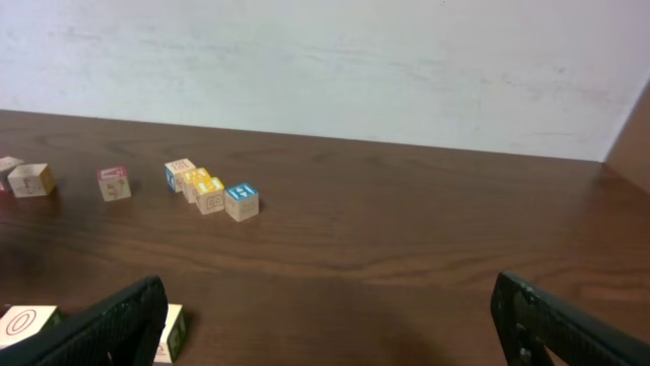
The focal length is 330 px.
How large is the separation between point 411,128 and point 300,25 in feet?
0.869

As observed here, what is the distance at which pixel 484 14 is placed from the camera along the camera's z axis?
51.5cm

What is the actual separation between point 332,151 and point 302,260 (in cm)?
26.9

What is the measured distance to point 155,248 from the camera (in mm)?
335

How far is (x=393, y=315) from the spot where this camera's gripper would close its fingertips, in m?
0.223

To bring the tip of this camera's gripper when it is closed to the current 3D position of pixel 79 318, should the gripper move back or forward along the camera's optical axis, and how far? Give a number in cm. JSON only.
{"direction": "back", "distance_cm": 2.8}

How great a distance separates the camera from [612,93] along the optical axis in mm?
573

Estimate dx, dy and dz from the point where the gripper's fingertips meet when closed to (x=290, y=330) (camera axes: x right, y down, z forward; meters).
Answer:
(-0.025, 0.088, 0.176)

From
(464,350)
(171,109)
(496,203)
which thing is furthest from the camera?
(171,109)

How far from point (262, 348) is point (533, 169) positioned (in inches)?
22.07

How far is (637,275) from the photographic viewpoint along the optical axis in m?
0.369

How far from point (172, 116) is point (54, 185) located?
23.9cm

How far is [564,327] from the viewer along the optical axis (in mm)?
68

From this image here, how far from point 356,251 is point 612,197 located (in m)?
0.464

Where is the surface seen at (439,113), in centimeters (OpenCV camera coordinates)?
(21.2, -12.3, 59.4)

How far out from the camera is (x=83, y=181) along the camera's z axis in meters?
0.427

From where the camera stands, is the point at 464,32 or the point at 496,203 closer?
the point at 496,203

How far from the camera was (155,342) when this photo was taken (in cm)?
9.0

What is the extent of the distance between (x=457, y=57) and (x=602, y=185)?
0.332 meters

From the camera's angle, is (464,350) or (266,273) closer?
(464,350)

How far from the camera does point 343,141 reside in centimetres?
60.9

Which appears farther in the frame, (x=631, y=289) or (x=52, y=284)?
(x=631, y=289)

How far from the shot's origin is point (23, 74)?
0.571 meters

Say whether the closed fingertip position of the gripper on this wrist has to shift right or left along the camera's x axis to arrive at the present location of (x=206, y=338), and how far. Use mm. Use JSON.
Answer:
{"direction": "left", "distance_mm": 90}

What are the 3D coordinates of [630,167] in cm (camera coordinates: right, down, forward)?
(55.6, -2.6, 58.9)

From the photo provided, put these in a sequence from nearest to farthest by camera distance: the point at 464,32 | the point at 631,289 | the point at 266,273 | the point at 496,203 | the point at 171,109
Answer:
the point at 266,273, the point at 631,289, the point at 496,203, the point at 464,32, the point at 171,109

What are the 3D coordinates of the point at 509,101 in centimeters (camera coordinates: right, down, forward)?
(33.3, -14.3, 58.2)
